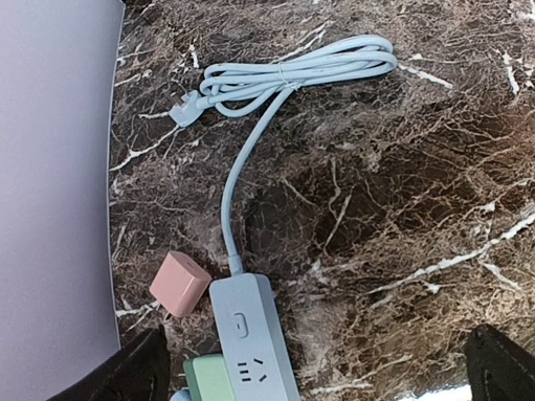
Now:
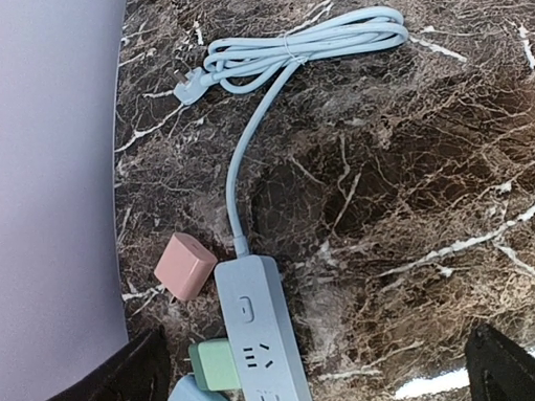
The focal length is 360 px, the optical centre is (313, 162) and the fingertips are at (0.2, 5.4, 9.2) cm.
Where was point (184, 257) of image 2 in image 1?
[179, 275]
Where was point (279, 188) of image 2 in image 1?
[272, 209]
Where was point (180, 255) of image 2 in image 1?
[175, 273]
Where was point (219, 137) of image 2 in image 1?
[213, 159]
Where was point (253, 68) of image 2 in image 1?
[248, 93]
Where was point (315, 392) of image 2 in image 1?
out of view
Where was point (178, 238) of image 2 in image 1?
[173, 256]
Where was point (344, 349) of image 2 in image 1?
[336, 363]
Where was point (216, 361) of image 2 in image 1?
[210, 376]
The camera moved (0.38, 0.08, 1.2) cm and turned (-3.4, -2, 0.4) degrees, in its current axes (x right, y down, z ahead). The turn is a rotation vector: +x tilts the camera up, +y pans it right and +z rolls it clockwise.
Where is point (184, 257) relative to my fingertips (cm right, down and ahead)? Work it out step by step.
Same point in image 1: (179, 275)
Lens distortion: too large to triangulate
Depth ≈ 27.0 cm
Right of the camera ≈ -10.5 cm
Down from the camera ≈ 7.7 cm
Offset = (right, down, depth) - fingertips = (-10.5, 7.7, 27.0) - (0.2, 5.4, 9.2) = (-10.7, 2.3, 17.8) cm
Between the fingers? no
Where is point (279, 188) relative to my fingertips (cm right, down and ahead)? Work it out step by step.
Same point in image 1: (272, 209)
Lens distortion: small
With the camera's turn undone = (272, 209) rotated by (3.4, 2, -0.4) degrees = (285, 188)
Disparity in x = 285 - 279 = 6 px, too small to triangulate
Depth ≈ 28.4 cm
Right of the camera = (x - centre x) × depth / focal length = (279 - 313) × 28.4 / 360 = -2.7 cm
Down from the camera = (y - centre y) × depth / focal length = (188 - 162) × 28.4 / 360 = 2.1 cm
Offset = (right, down, depth) - fingertips = (-2.7, 2.1, 28.4) - (0.2, 5.4, 9.2) = (-2.9, -3.3, 19.2) cm
Between the fingers? no
